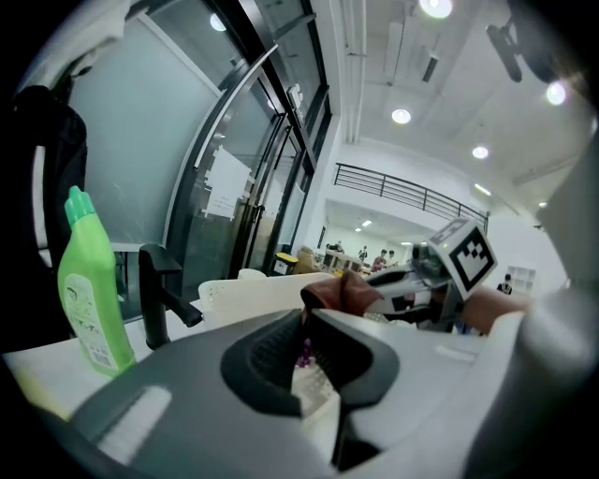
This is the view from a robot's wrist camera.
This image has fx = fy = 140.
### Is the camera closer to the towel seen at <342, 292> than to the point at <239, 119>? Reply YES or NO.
YES.

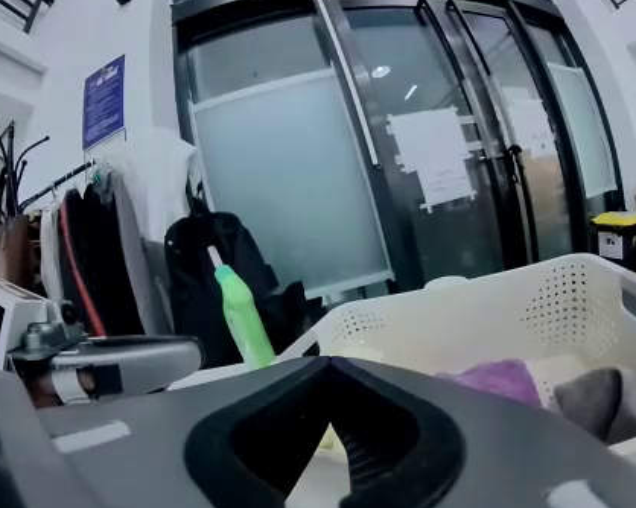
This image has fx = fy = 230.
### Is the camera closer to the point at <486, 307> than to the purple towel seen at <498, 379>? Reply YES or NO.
NO.

